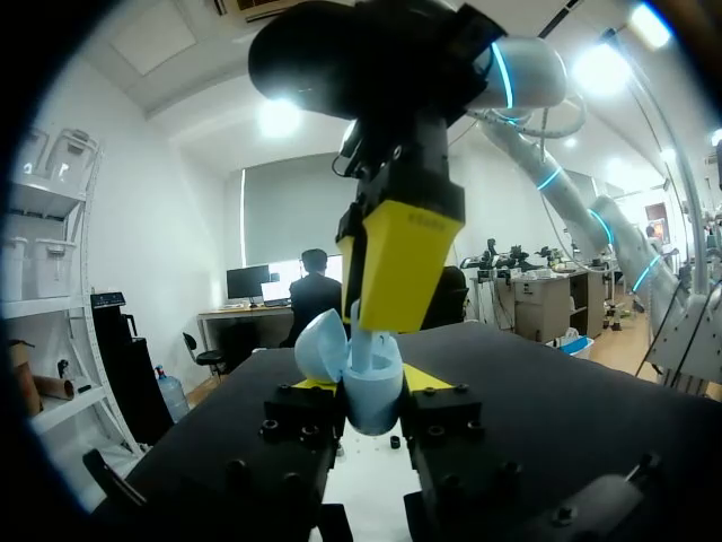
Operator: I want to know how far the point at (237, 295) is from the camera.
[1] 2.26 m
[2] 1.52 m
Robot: [1]
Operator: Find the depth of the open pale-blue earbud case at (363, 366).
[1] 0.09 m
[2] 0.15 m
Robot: [1]
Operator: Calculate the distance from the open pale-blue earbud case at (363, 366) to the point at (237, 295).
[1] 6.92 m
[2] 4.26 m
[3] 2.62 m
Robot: [3]
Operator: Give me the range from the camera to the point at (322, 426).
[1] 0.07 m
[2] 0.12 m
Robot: [1]
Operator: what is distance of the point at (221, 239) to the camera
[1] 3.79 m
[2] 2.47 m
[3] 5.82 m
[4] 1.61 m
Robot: [2]
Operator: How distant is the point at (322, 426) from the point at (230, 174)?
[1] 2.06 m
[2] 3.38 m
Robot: [2]
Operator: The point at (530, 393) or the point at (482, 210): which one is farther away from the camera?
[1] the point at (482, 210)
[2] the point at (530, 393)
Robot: [1]
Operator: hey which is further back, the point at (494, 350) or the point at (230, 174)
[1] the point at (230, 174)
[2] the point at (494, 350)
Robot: [1]
